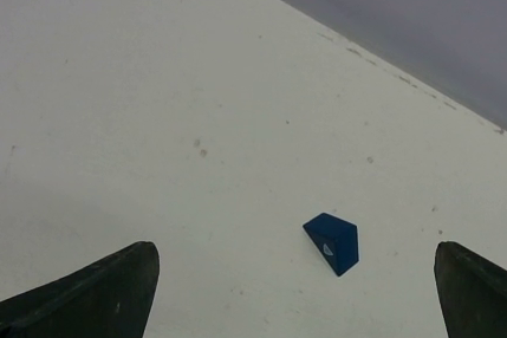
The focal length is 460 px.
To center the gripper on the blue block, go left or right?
right
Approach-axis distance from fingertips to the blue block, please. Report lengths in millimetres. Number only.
163
